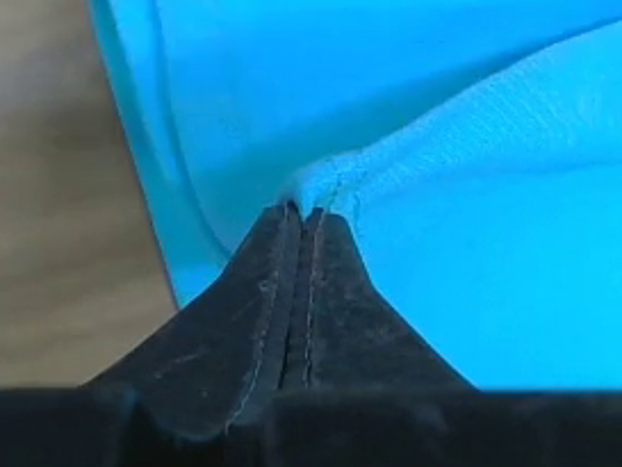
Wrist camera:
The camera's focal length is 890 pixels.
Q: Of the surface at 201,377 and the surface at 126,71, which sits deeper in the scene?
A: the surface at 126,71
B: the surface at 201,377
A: A
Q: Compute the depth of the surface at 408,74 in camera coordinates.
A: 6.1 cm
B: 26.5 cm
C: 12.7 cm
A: B
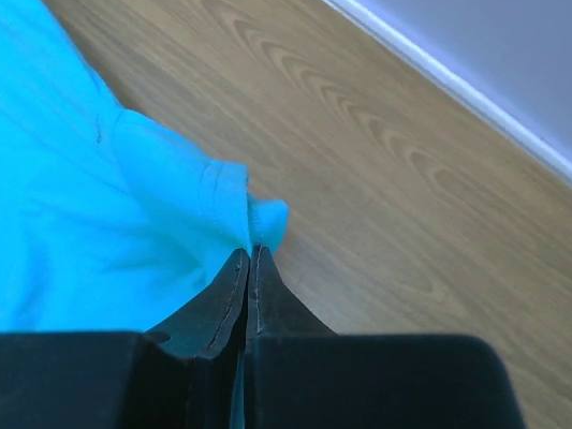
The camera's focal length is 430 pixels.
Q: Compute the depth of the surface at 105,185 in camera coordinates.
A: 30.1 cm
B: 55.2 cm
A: A
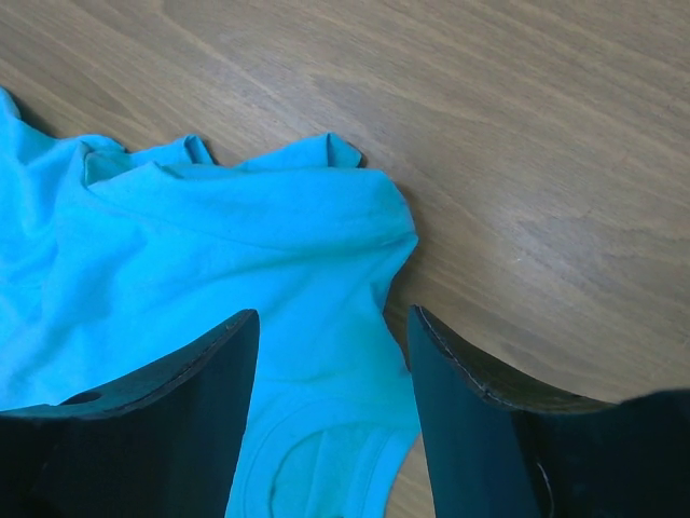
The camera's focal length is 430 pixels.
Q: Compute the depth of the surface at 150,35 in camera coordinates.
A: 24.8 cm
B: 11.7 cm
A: A
